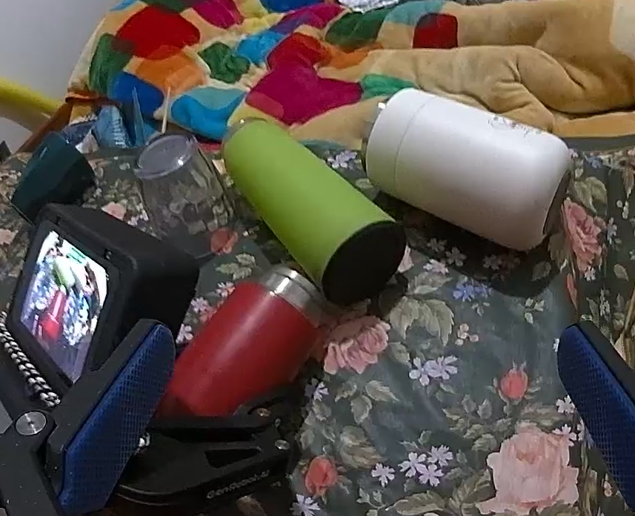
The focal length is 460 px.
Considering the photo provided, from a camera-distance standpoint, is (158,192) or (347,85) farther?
(347,85)

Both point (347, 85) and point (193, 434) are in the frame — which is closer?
point (193, 434)

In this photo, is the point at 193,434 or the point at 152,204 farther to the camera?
the point at 152,204

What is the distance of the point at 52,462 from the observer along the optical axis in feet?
0.239

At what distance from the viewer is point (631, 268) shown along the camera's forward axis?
0.355 metres

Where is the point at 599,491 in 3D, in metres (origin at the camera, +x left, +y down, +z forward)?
(-0.165, 0.151, 0.215)

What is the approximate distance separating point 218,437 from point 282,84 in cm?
56.7

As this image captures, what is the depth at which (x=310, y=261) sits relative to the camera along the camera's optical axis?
0.286m

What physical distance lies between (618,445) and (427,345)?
0.202 m

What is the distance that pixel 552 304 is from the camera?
10.85 inches

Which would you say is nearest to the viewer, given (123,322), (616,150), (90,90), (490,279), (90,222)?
(123,322)

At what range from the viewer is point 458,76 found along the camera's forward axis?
2.023 ft

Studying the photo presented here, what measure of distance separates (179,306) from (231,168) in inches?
9.08

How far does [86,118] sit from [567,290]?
0.903m

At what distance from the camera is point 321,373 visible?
285mm

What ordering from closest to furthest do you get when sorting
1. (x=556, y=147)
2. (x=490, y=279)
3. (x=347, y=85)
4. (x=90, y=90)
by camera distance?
(x=556, y=147)
(x=490, y=279)
(x=347, y=85)
(x=90, y=90)

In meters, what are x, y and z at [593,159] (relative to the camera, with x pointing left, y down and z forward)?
(-0.282, -0.095, 0.400)

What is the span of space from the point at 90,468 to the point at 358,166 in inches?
13.83

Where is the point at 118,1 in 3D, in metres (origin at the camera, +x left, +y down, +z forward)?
(0.493, -0.585, 0.892)

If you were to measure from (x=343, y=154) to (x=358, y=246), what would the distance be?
0.166 metres

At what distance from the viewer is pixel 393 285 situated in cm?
31.6

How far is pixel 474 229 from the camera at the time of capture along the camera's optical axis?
0.298 metres

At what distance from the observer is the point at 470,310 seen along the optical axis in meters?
0.290
